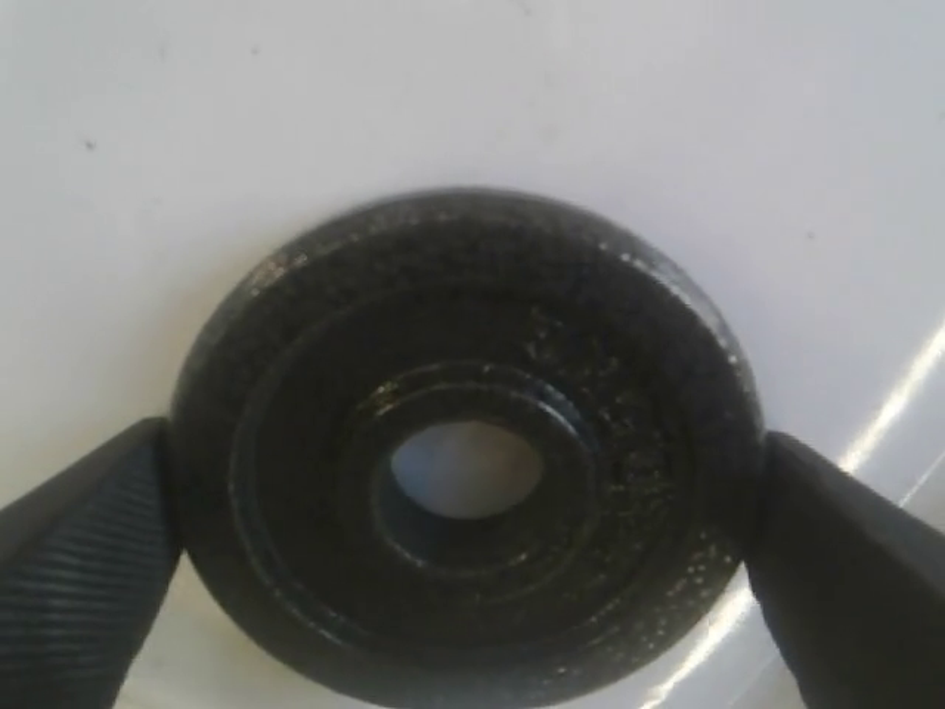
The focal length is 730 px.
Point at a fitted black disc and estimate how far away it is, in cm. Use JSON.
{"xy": [517, 313], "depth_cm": 9.6}
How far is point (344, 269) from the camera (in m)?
0.09
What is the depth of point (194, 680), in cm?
13.0
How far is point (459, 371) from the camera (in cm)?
9.8
